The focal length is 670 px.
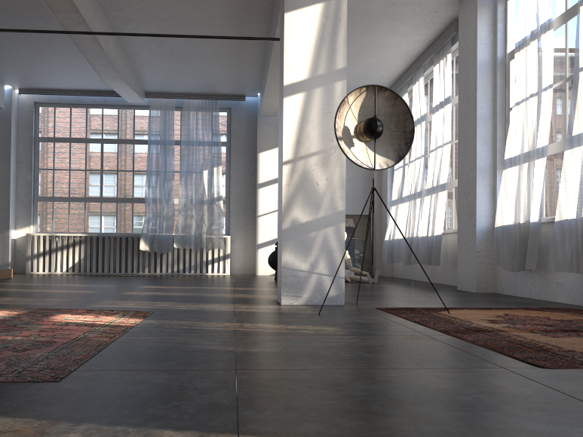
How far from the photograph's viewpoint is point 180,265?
1448 cm

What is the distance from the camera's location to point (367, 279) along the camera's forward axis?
1097cm

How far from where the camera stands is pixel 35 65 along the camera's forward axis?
12.7 meters

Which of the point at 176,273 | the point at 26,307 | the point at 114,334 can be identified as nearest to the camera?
the point at 114,334

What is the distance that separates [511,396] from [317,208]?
160 inches

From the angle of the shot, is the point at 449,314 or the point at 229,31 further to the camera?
the point at 229,31

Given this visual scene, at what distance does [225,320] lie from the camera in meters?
4.60

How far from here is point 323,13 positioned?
6261 millimetres

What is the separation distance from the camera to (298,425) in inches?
70.3

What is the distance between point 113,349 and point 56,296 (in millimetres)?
4134

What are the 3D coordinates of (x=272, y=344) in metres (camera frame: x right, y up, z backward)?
(-0.10, -0.64, -3.39)

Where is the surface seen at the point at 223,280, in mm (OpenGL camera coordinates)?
(-1166, -1070, -11453)

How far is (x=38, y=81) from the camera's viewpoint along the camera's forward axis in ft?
45.5

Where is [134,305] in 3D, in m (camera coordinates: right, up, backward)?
(-1.38, -0.77, -5.85)

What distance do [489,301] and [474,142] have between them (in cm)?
259

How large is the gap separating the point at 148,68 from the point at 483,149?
7024 millimetres

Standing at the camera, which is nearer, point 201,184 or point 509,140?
point 509,140

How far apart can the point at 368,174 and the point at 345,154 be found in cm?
981

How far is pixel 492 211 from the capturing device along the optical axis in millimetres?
8459

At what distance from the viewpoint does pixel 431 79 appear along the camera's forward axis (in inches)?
478

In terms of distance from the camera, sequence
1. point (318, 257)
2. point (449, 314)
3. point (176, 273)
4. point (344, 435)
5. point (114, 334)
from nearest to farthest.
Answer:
1. point (344, 435)
2. point (114, 334)
3. point (449, 314)
4. point (318, 257)
5. point (176, 273)

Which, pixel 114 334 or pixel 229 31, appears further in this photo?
pixel 229 31

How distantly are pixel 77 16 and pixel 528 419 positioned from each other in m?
8.25
